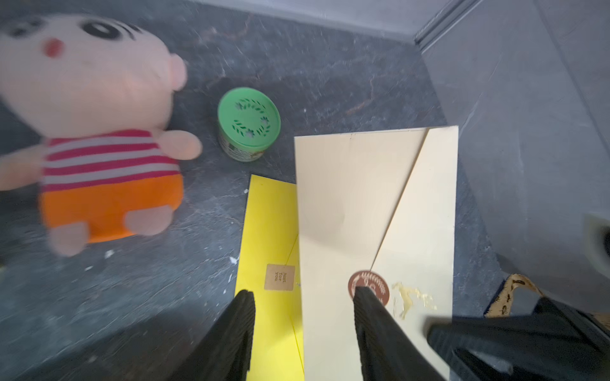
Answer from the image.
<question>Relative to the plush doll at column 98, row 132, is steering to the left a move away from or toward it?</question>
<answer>toward</answer>
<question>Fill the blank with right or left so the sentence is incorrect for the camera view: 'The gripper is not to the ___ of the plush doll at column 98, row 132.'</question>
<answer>right</answer>
